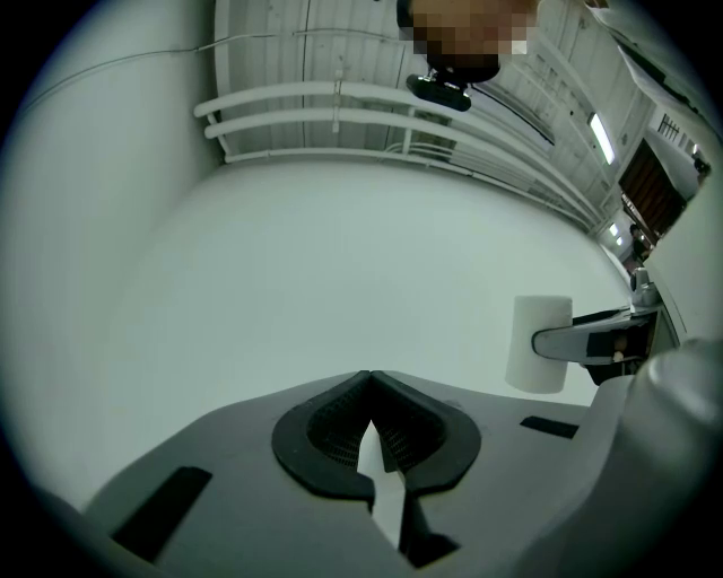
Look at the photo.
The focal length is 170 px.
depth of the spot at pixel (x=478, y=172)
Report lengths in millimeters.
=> About 1182 millimeters.
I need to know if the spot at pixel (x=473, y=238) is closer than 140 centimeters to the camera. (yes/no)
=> Yes.
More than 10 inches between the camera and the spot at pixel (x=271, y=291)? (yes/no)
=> Yes.
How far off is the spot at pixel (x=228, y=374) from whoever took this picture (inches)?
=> About 11.1 inches.
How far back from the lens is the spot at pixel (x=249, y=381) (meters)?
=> About 0.284 meters.
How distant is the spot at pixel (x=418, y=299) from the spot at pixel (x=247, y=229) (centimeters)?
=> About 63.1 centimeters.
